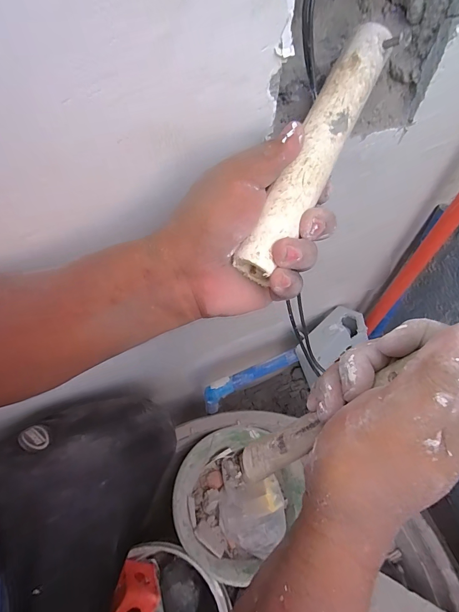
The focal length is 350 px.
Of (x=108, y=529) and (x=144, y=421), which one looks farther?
(x=144, y=421)

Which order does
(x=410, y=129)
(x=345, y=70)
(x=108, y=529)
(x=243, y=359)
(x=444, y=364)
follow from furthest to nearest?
1. (x=243, y=359)
2. (x=108, y=529)
3. (x=410, y=129)
4. (x=345, y=70)
5. (x=444, y=364)

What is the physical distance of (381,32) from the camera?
0.769 feet

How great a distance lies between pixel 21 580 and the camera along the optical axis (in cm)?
32.5

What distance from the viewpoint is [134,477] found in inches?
15.59

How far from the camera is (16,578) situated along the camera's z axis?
32.6cm

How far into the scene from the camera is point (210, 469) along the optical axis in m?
0.60

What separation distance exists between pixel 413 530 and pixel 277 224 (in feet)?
1.77

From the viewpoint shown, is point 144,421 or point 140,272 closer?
point 140,272

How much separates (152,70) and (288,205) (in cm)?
10.5

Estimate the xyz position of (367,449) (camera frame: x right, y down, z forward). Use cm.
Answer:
(5.8, 6.0, 14.4)

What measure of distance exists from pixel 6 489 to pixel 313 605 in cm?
34.8

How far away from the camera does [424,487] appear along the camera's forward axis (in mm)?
141

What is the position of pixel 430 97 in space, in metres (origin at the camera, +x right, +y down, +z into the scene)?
(0.167, -0.173, 0.278)

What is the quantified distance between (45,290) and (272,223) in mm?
142

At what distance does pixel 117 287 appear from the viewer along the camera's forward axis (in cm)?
20.5

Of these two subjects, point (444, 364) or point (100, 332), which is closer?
point (444, 364)

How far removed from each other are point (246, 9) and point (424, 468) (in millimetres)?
241

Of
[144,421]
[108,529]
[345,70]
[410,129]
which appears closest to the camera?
[345,70]

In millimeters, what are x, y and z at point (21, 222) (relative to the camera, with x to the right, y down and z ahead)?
(-145, -59, 250)

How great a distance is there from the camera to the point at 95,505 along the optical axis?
367 millimetres

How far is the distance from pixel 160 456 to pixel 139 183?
1.032 ft

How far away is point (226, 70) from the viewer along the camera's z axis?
0.20 meters
